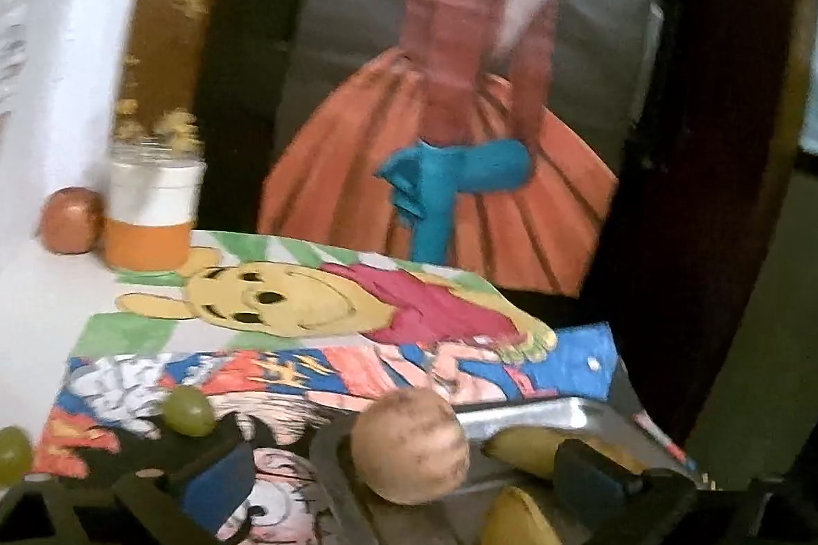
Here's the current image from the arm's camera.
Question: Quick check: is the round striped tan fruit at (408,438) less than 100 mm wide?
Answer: Yep.

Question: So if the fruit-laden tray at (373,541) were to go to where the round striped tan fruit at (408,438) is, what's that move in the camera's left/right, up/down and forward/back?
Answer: Right by 14 mm, up by 43 mm and forward by 6 mm.

